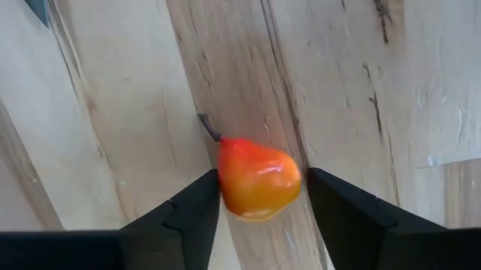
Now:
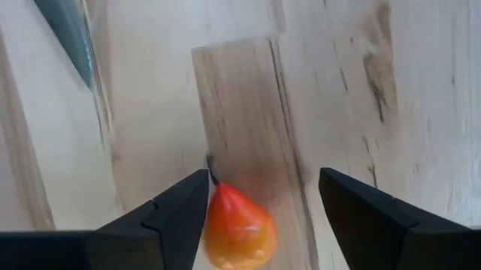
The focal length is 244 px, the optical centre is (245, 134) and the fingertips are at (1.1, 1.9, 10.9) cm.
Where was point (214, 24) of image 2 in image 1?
out of view
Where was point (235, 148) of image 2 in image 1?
[219, 87]
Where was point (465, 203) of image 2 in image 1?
[480, 131]
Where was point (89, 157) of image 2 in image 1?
[63, 109]
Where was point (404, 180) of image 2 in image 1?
[410, 109]
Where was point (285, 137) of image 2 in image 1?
[273, 68]
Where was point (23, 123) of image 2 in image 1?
out of view
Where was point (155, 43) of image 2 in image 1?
out of view
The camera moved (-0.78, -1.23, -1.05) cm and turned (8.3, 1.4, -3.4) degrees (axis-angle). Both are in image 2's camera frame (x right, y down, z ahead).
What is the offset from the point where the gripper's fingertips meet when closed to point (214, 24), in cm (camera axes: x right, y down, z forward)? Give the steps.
In image 1: out of view, so can't triangulate
Estimated depth ≈ 10.7 cm
Right of the camera = (x − centre x) × depth ÷ focal length = (214 − 245) × 10.7 ÷ 244 = -1.4 cm
Down from the camera = (y − centre y) × depth ÷ focal length = (24 − 134) × 10.7 ÷ 244 = -4.8 cm
Offset = (right, down, depth) − fingertips = (-1.4, -4.8, 10.7) − (1.1, 1.9, 10.9) = (-2.5, -6.7, -0.2) cm
Is that point where the fingertips would close? no
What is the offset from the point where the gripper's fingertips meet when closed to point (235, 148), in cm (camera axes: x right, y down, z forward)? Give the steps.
In image 1: (219, 87)
Lens distortion: small
Without the rotation = (219, 87) rotated by (-8.3, -1.4, 3.4) degrees = (215, 121)
Parallax in y = 121 − 148 = -27 px
Pixels from centre = 121 − 134 = -13 px
Depth = (focal length × move down − pixels from centre × move ahead) ÷ parallax = (244 × (-1.23) − (-13) × (-1.05)) ÷ (-27) = (-300.12 − 13.65) ÷ (-27) = -313.77 ÷ (-27) = 11.6 cm
Right of the camera = (x − centre x) × depth ÷ focal length = (235 − 245) × 11.6 ÷ 244 = -0.5 cm
Down from the camera = (y − centre y) × depth ÷ focal length = (148 − 134) × 11.6 ÷ 244 = 0.7 cm
Offset = (right, down, depth) − fingertips = (-0.5, 0.7, 11.6) − (1.1, 1.9, 10.9) = (-1.6, -1.2, 0.7) cm
Is that point where the fingertips would close? maybe
